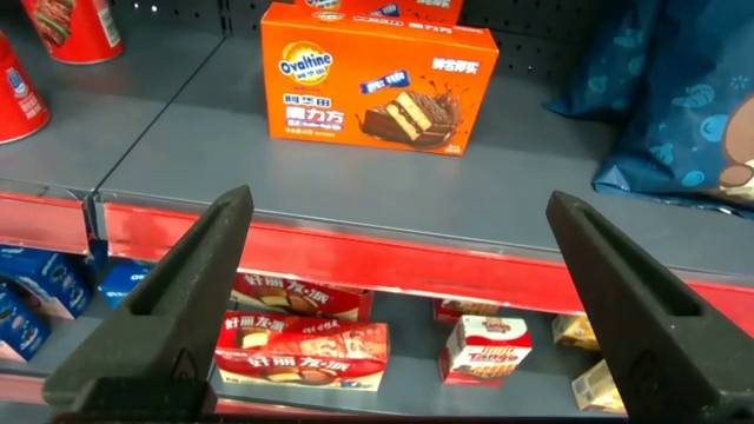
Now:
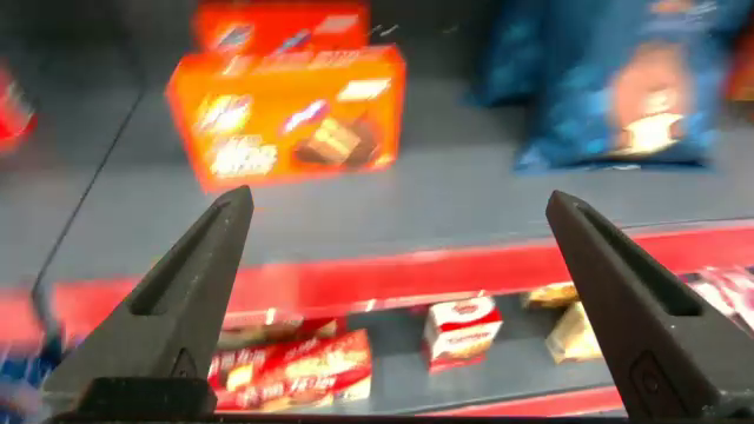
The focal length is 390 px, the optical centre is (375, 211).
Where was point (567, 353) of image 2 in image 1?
[594, 401]
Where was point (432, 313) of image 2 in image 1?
[461, 324]
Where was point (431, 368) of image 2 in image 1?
[446, 379]
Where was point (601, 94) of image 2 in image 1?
[715, 122]
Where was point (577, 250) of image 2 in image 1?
on the gripper
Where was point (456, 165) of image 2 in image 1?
[528, 170]
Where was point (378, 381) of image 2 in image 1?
[389, 377]
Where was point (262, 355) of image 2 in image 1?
[280, 325]
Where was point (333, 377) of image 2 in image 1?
[346, 364]
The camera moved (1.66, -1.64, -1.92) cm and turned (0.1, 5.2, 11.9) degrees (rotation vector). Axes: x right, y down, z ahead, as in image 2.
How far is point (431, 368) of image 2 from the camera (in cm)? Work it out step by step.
Same point in image 1: (446, 379)
Lens distortion: small
Corrected for the turn = (446, 379) rotated by (-0.1, -5.2, -11.9) degrees = (443, 363)
Parallax in x = 443 - 431 = 12 px
Pixels from centre = 443 - 375 = 68 px
Depth = (focal length * move right - pixels from centre * move ahead) / parallax = (390 * 1.66 - 68 * (-1.92)) / 12 = (647.4 - (-130.56)) / 12 = 777.96 / 12 = 64.8 cm
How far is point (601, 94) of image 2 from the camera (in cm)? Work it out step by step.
Same point in image 1: (715, 122)
Lens distortion: small
Corrected for the turn = (715, 122) rotated by (-0.1, -5.2, -11.9) degrees = (634, 69)
Parallax in x = 634 - 601 = 33 px
Pixels from centre = 634 - 375 = 259 px
Depth = (focal length * move right - pixels from centre * move ahead) / parallax = (390 * 1.66 - 259 * (-1.92)) / 33 = (647.4 - (-497.28)) / 33 = 1144.68 / 33 = 34.7 cm
